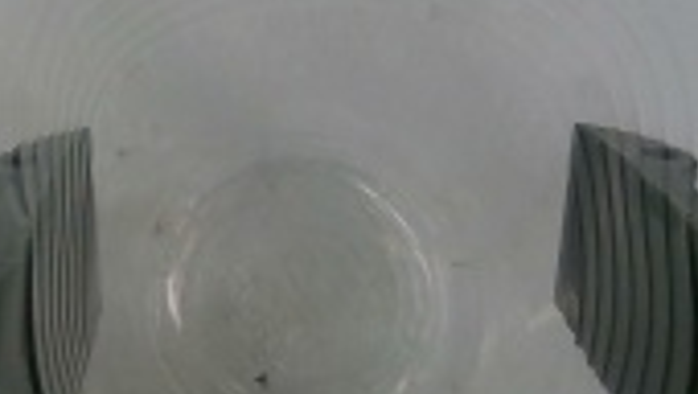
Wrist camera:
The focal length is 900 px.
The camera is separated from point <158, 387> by 12.9 centimeters.
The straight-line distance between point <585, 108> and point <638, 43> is 1.8 centimeters.
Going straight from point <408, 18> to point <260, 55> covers 2.8 centimeters.
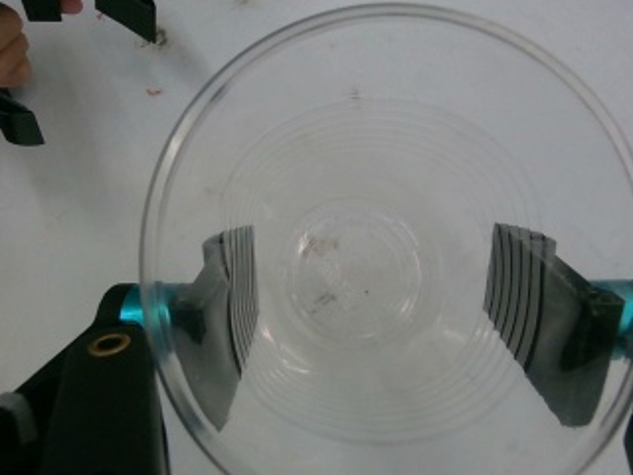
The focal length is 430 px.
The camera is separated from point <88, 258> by 24.5 centimeters.
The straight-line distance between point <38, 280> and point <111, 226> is 4.7 centimeters.
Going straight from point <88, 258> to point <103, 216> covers 2.7 centimeters.
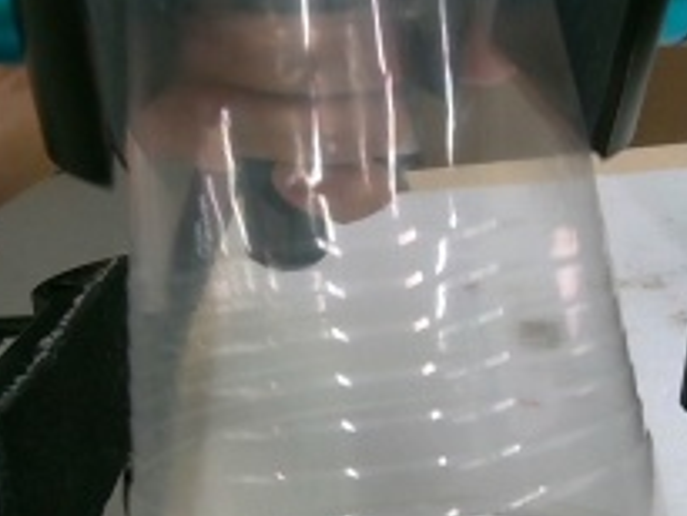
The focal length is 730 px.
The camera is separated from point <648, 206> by 48.6 centimeters.
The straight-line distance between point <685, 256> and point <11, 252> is 180.7 centimeters.
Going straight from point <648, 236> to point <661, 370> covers 13.4 centimeters.
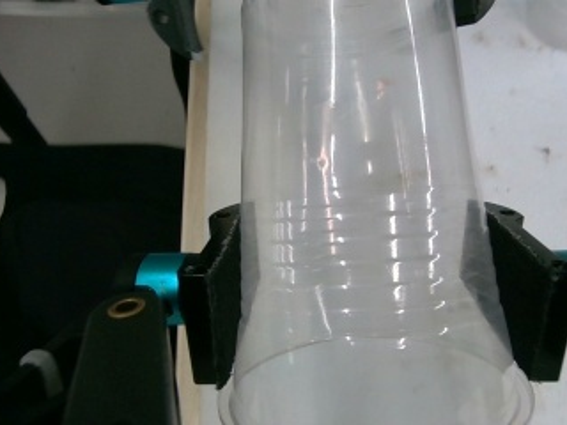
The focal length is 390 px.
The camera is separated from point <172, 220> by 41.9 centimeters.
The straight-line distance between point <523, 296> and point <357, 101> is 5.6 centimeters.
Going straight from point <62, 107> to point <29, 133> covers 61.1 centimeters.
